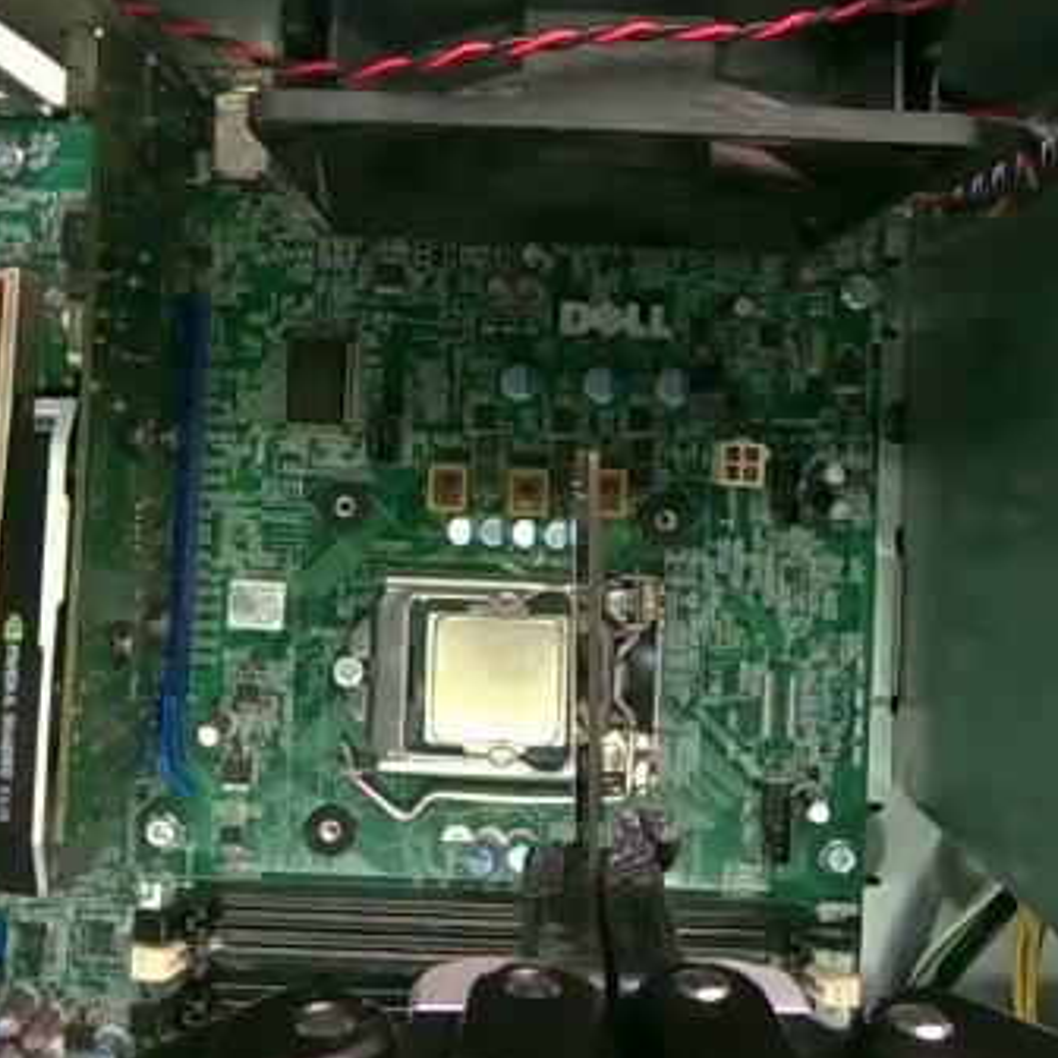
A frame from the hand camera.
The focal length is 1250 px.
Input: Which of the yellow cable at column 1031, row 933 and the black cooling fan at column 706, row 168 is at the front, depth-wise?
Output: The black cooling fan.
